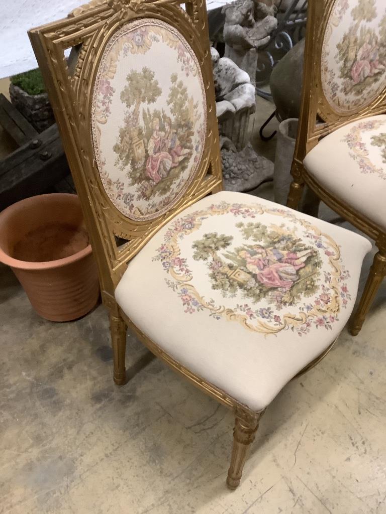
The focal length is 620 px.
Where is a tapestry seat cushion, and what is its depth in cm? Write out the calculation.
Position in the image: (243, 292)
Opposite edges: (117, 300), (356, 283)
Apparent span = sqrt((356 - 117)^2 + (300 - 283)^2) = 240 px
Real span: about 53.0 cm
Distance from the camera = focal length * real span / apparent span = 620 * 53.0 / 240 = 136.9 cm
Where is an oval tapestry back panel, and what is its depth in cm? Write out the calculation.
Position in the image: (147, 118)
Opposite edges: (144, 220), (150, 19)
Apparent span = sqrt((150 - 144)^2 + (220 - 19)^2) = 201 px
Real span: about 43.3 cm
Distance from the camera = focal length * real span / apparent span = 620 * 43.3 / 201 = 133.6 cm
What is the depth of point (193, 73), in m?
1.394
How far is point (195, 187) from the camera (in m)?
1.567
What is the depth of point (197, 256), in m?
1.421
